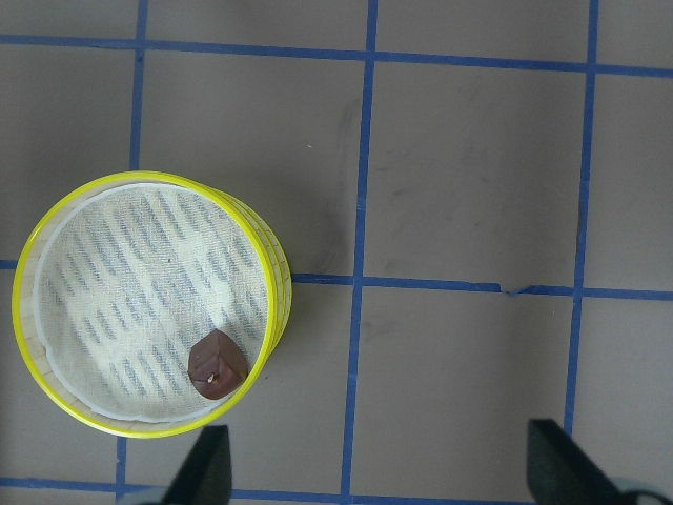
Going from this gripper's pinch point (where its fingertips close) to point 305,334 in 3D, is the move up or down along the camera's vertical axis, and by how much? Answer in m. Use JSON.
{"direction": "down", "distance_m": 0.031}

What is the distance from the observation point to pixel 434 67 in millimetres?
515

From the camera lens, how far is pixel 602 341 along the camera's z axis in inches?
20.69

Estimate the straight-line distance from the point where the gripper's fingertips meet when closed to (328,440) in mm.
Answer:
397

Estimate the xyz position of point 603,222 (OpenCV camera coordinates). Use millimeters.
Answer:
(280, -29, 521)

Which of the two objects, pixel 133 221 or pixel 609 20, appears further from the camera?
pixel 609 20

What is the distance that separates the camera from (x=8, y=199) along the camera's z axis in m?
0.52

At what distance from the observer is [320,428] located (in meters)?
0.53

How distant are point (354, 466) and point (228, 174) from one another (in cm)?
34.4

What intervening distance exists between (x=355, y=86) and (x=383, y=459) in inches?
15.83

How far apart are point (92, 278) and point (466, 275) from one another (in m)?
0.37

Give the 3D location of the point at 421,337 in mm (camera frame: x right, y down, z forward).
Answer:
(84, 95, 524)

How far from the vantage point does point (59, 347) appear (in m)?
0.42

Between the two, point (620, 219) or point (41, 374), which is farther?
point (620, 219)

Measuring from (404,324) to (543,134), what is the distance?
0.25 metres

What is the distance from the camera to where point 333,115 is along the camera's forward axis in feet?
1.69

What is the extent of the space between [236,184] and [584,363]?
0.42 meters

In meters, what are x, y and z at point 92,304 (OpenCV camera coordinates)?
(-0.223, 0.049, 0.432)

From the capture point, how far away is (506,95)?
0.52 metres

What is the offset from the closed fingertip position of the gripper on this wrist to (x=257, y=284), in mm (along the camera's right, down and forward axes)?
(-87, -29, 275)

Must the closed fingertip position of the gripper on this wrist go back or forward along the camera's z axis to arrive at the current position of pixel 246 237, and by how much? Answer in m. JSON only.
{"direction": "forward", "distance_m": 0.272}

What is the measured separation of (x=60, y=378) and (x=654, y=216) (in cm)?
60.6

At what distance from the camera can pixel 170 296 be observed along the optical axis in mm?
437

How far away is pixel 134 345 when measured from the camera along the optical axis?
435 mm
